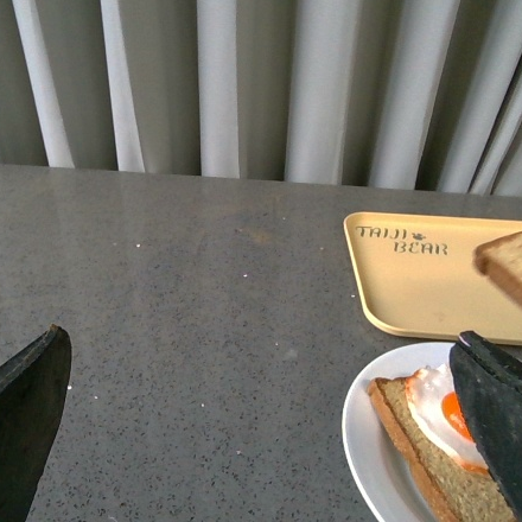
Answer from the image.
| fingertip plane to the plate near 387,487 (inches) | 4.0 |
| the plate near 387,487 left/right from fingers (inches) | 3.9 to the right |
